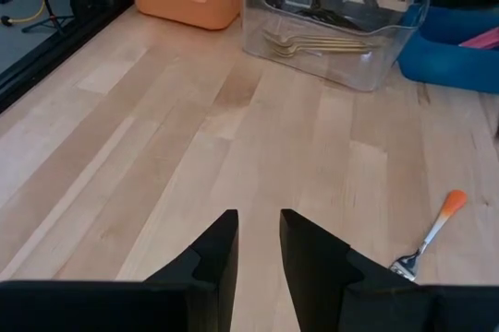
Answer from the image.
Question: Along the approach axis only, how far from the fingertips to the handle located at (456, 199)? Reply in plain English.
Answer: Along where the gripper points, the separation between its tips and the handle located at (456, 199) is 8.0 in.

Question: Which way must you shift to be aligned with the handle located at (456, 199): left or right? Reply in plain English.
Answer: To line up with the handle located at (456, 199), the gripper must shift right.

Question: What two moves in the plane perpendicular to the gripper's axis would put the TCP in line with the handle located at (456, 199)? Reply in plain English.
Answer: The in-plane displacement from the gripper axis to the handle located at (456, 199) amounts to 9.5 in to the right and 3.5 in down.

